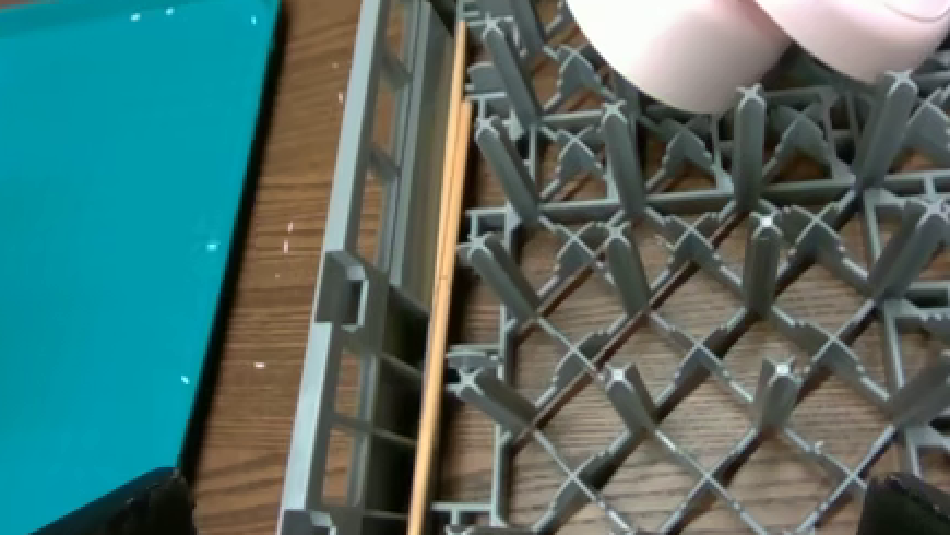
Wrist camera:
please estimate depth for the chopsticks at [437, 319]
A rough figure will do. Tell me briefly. Along the camera's viewing axis, the chopsticks at [437, 319] is 13 in out.
